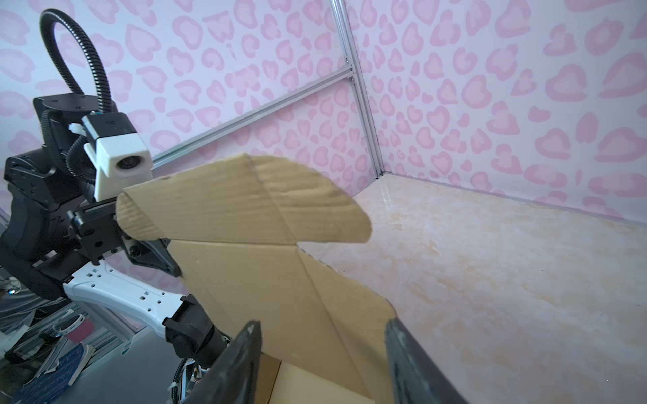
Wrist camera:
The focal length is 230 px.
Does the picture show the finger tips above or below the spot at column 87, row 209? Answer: Below.
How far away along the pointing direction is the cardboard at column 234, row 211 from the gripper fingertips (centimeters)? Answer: Roughly 3.6 cm.
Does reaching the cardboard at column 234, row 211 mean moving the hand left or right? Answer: Left.
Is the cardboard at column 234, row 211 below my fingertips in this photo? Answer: No.
